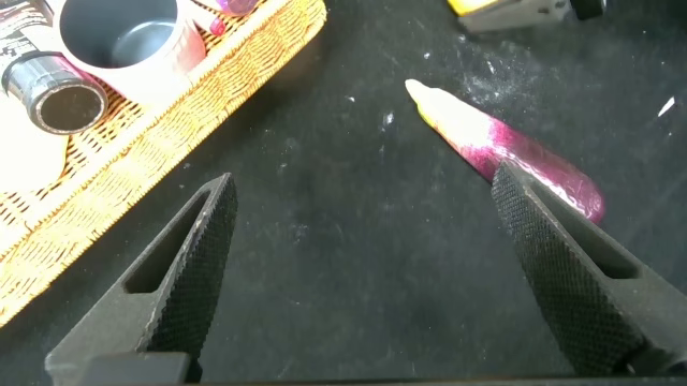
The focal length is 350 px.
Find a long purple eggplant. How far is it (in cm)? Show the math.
Location: (483, 138)
Edge pixels: (417, 107), (604, 213)
Size in pixels = sqrt((604 - 417)**2 + (213 - 107)**2) = 215 px
Real size ~ 15.1 cm
Distance from the camera = focal length * real size / size in pixels = 350 * 15.1 / 215 = 24.6 cm
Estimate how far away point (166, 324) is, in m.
0.068
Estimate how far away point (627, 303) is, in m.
0.068
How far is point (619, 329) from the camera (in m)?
0.066
